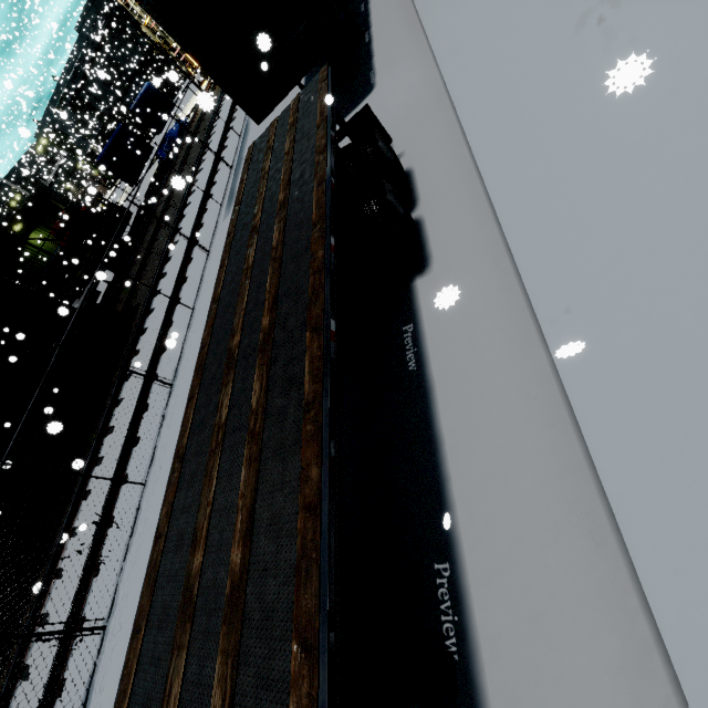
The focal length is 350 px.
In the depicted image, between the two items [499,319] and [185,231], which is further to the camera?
[185,231]

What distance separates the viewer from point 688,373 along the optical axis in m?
2.15

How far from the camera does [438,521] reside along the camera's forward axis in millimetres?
3213

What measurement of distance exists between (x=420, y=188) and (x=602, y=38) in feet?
8.01

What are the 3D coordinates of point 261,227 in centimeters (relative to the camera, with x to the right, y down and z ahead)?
(-120, -165, 460)

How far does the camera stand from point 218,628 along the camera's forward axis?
7.40 ft

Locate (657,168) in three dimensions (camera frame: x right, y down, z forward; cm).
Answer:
(236, -144, 275)

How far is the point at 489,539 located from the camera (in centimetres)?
290

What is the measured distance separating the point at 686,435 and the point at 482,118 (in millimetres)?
4102

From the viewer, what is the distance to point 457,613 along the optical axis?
284 cm

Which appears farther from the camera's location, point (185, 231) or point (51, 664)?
point (185, 231)

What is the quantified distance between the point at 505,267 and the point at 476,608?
3.20 metres

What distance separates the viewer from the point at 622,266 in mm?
2637

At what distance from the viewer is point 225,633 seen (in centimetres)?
219

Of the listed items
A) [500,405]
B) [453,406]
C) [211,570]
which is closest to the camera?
[211,570]

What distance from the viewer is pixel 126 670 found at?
2.66m

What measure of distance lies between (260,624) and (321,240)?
299cm

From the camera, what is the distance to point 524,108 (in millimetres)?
3961

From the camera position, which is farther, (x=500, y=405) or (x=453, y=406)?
(x=453, y=406)

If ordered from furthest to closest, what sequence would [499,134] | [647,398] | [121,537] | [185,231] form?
[185,231], [121,537], [499,134], [647,398]

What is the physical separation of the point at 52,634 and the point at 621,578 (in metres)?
6.96

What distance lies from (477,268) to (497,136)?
152cm

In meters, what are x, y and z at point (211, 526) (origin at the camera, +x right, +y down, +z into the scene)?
(-1.10, 1.33, 2.73)
